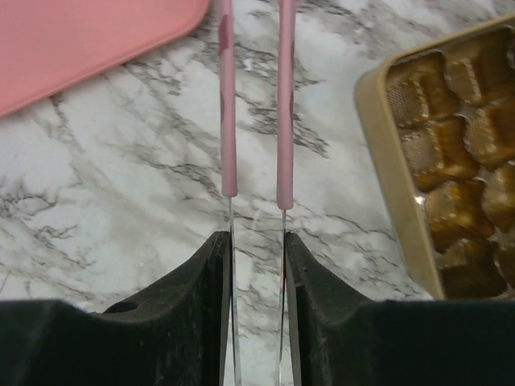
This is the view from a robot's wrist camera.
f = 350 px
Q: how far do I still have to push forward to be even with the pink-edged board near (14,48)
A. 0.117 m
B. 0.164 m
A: B
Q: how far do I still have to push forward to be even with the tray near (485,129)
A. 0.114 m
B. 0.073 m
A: A
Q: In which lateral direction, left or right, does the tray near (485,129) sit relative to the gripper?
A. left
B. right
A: B
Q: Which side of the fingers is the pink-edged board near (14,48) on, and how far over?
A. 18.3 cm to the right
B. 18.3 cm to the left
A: B
